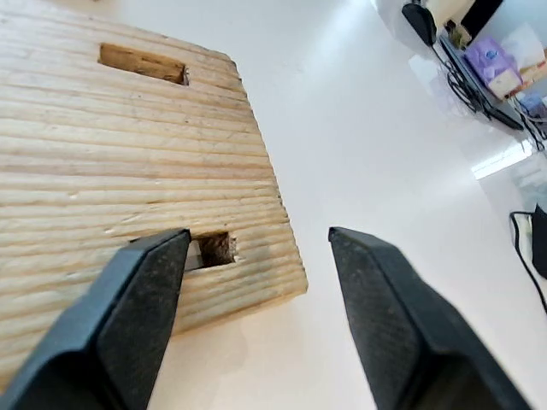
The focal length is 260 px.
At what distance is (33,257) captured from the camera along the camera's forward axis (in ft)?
0.241

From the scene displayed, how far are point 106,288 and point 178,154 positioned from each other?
2.59 inches

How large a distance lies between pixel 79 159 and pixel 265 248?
76 millimetres

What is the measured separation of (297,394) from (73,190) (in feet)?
0.383

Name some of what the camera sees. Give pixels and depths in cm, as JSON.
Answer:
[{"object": "board", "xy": [110, 171], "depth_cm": 9.4}]

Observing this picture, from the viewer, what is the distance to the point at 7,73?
8.7cm

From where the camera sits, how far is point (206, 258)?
11.1cm

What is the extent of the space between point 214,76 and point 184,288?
0.362ft

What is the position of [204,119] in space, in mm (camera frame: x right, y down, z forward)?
(-31, -48, 125)

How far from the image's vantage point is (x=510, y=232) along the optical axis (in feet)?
1.062

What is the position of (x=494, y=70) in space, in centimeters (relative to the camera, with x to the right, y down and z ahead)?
(49.9, -33.0, 56.7)

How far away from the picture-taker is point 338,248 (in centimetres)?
9.1

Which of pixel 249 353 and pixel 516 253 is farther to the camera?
pixel 516 253

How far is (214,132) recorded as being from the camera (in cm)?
12.5

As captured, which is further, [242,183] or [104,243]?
[242,183]

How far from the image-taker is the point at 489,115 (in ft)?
1.586

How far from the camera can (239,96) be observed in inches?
5.61
